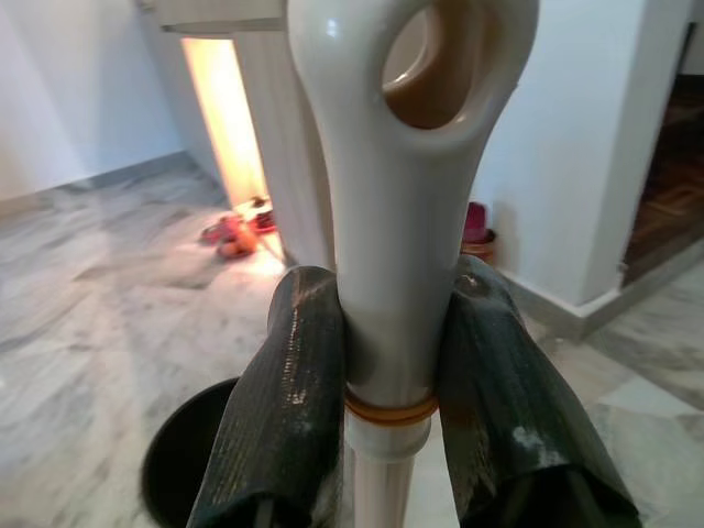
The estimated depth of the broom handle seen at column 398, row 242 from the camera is 0.068 m.
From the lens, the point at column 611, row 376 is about 1.003 m away.
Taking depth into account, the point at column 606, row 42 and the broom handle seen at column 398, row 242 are 0.971 m apart.
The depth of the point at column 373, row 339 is 0.079 m.
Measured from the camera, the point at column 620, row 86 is 0.827 m away.
